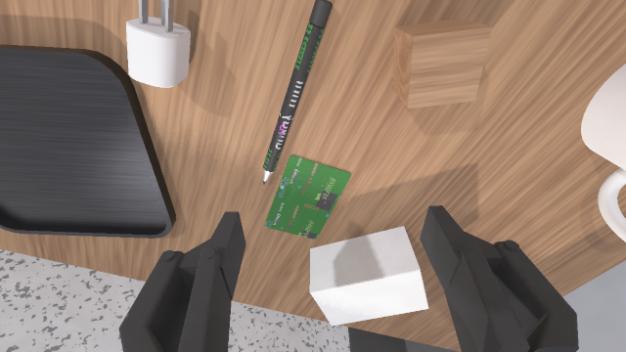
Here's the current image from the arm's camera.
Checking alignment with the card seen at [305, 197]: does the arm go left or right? Left
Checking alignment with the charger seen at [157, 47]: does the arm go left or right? Left
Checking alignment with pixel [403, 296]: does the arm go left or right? Right
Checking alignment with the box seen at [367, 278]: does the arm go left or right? Right
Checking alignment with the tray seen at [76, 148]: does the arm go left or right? Left
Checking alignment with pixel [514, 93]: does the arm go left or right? Right
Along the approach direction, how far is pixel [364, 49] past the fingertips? 0.092 m
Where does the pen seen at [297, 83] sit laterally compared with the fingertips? 0.018 m to the left
